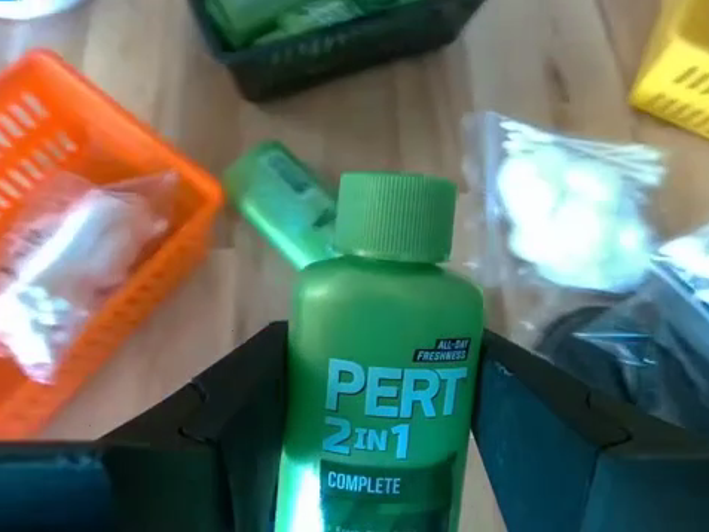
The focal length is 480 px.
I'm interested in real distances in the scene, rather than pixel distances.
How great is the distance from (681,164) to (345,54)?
0.651ft

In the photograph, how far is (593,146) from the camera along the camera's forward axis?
259 millimetres

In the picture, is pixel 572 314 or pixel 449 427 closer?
pixel 449 427

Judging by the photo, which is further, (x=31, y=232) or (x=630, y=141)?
(x=630, y=141)

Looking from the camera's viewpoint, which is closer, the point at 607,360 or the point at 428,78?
the point at 607,360

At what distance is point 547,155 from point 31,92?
247 mm

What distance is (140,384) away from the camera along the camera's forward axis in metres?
0.216

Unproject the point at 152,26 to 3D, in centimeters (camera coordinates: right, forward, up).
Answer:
(-12.2, 28.3, 14.4)

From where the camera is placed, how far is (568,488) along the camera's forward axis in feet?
0.218

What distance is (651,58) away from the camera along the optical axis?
26.9 cm

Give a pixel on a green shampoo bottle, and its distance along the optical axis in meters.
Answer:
(376, 372), 0.085 meters

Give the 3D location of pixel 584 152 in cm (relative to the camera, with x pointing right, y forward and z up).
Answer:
(11.8, 25.2, 5.8)

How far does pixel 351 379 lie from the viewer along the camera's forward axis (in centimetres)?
8.6

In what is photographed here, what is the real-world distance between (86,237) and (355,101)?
0.540 feet

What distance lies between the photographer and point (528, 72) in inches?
11.54

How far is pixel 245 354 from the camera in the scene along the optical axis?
0.087 m

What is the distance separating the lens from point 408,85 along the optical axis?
0.283 metres

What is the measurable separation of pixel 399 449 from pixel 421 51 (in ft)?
0.853
